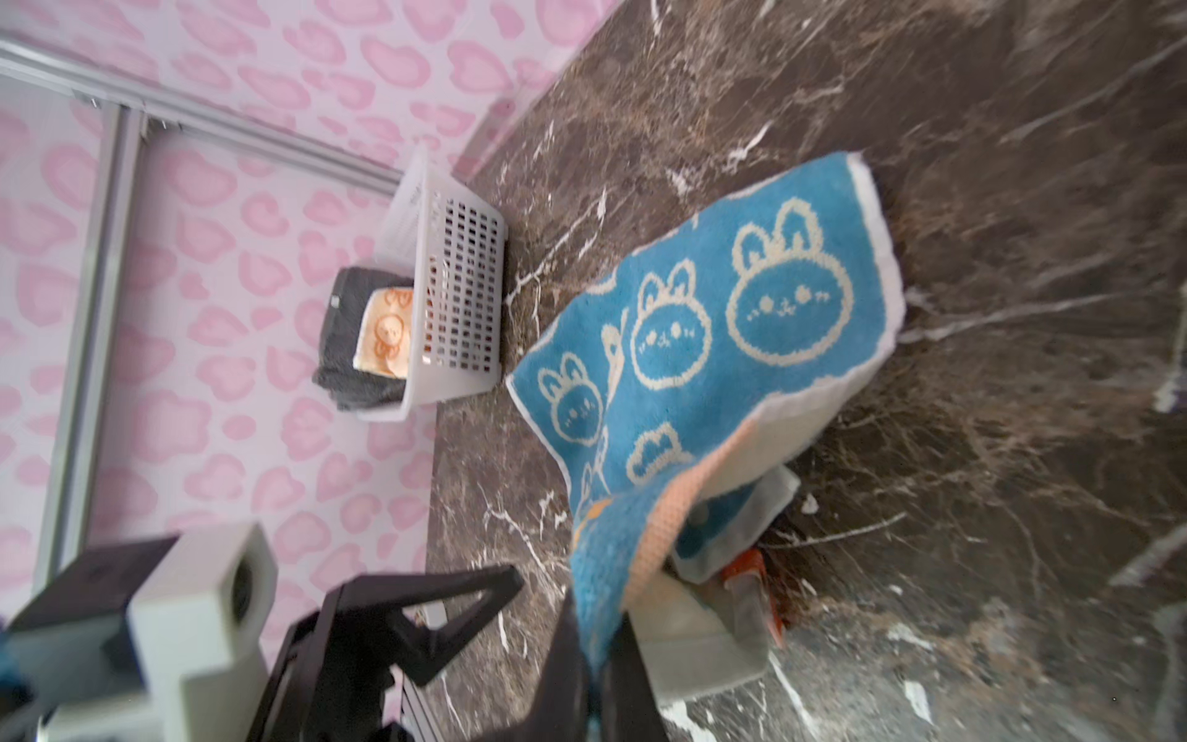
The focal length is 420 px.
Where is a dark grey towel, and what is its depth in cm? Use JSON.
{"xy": [360, 390], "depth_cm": 60.3}
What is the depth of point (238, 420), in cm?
57.9
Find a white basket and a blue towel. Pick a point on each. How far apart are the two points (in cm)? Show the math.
White basket: at (439, 217), depth: about 41.1 cm
Blue towel: at (686, 377), depth: about 20.7 cm
Difference across the image: about 24.4 cm
Depth difference = 41.1 - 20.7 = 20.4 cm
Total distance = sqrt(difference across the image^2 + depth difference^2) = sqrt(24.4^2 + 20.4^2) = 31.8 cm
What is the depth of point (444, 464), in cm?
61.1
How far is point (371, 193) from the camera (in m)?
0.682
